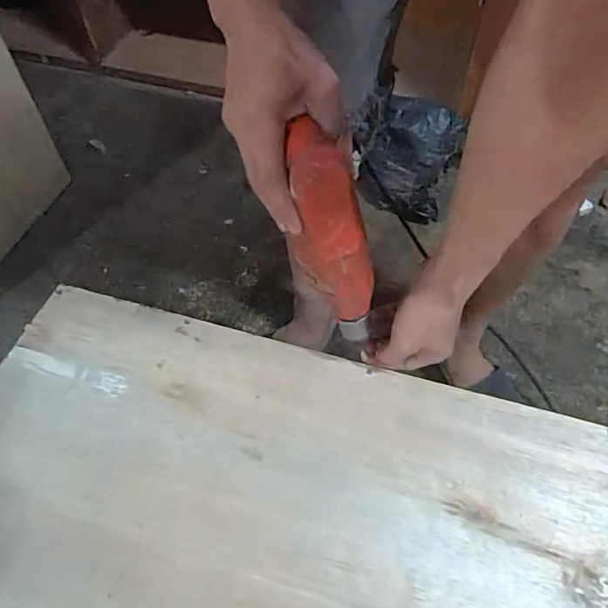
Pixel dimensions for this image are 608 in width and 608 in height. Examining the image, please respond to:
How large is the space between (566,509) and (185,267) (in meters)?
0.78

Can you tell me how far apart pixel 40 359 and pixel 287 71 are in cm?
39.7

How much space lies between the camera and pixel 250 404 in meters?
0.52

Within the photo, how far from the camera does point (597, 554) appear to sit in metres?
0.43

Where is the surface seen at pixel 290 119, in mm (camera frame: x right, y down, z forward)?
(-10, -137, 381)

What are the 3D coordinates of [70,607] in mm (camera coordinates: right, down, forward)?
(-189, 246, 415)

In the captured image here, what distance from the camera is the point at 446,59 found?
1455mm

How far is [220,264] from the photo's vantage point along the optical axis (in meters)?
1.03

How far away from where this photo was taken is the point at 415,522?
45.4cm

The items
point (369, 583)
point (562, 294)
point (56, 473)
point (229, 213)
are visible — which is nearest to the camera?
point (369, 583)

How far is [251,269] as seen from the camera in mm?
1009

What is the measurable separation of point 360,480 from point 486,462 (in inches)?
4.72

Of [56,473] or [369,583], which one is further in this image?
[56,473]

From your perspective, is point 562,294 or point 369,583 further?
point 562,294

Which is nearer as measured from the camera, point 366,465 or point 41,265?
point 366,465

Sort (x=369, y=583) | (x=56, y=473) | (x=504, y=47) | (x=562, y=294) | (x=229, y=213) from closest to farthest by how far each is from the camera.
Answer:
(x=504, y=47), (x=369, y=583), (x=56, y=473), (x=562, y=294), (x=229, y=213)

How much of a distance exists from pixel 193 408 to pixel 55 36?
1.18 metres

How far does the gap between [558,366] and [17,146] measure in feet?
3.56

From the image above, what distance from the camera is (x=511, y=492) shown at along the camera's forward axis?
464mm

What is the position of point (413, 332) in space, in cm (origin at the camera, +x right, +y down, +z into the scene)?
(9.8, 2.6, 46.1)

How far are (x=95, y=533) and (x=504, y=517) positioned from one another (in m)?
0.36

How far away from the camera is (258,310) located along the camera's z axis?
967 millimetres

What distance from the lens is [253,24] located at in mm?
366
